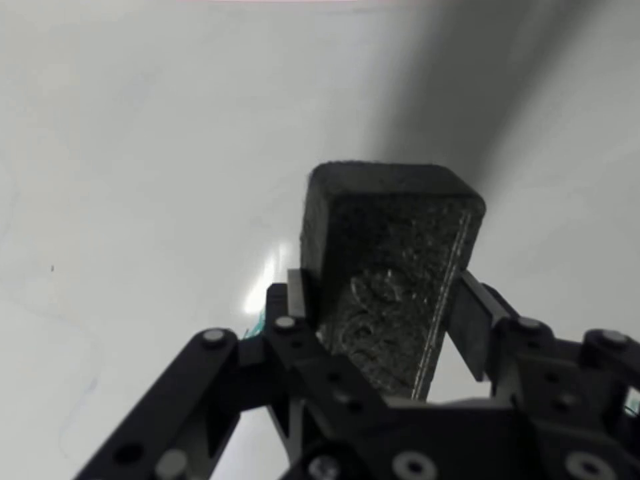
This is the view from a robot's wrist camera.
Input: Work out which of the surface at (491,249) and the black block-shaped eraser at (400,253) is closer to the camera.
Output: black block-shaped eraser at (400,253)
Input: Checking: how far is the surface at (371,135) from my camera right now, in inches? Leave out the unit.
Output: 9.6
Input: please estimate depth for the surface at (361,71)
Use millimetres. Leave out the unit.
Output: 232
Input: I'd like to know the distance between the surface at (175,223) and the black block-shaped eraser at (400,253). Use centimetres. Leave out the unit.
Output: 15.4
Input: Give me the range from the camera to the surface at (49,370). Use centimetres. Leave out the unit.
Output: 27.4
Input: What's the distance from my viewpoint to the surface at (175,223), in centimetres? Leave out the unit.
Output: 25.4
